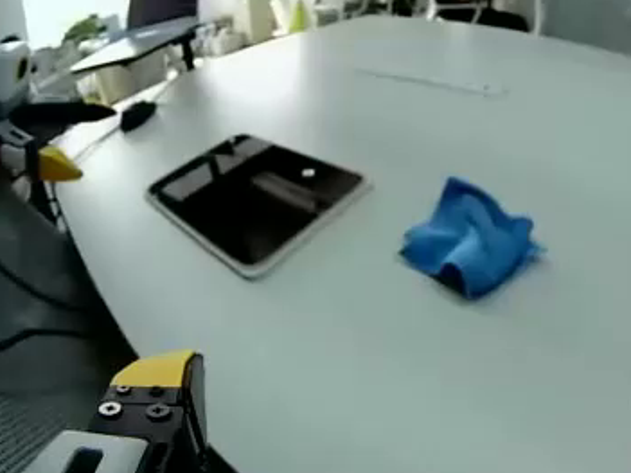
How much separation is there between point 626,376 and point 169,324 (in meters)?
0.328

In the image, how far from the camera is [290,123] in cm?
52.6

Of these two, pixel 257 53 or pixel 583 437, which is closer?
pixel 583 437

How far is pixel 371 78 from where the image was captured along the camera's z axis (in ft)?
2.114

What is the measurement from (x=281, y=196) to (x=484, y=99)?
1.185ft

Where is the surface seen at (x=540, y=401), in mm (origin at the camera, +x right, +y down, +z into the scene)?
(125, 104, 182)

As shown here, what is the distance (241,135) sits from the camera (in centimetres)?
50.8

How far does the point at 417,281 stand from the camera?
276mm

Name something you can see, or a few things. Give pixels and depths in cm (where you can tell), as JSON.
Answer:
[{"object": "cloth", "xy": [470, 238], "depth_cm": 27.5}, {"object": "mirror", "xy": [254, 198]}]

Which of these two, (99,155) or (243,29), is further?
(243,29)

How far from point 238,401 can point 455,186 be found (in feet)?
0.811

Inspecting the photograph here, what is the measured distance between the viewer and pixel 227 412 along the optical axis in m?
0.221

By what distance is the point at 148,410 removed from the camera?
0.084 metres

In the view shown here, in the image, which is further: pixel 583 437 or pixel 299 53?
pixel 299 53

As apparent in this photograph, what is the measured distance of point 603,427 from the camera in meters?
0.155

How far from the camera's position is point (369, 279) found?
28.6 centimetres

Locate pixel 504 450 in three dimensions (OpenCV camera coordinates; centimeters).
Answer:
(9.5, 12.3, 16.8)

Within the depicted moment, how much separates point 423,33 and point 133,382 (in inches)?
42.39
